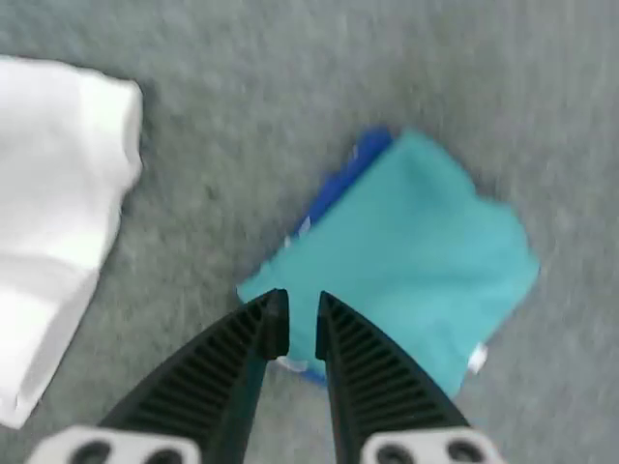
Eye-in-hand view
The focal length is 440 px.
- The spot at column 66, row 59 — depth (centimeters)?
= 26
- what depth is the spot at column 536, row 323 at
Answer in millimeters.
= 353
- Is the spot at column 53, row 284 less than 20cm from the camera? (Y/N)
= N
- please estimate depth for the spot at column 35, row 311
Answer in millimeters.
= 257
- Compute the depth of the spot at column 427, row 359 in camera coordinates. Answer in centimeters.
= 28
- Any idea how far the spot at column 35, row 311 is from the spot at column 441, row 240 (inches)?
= 10
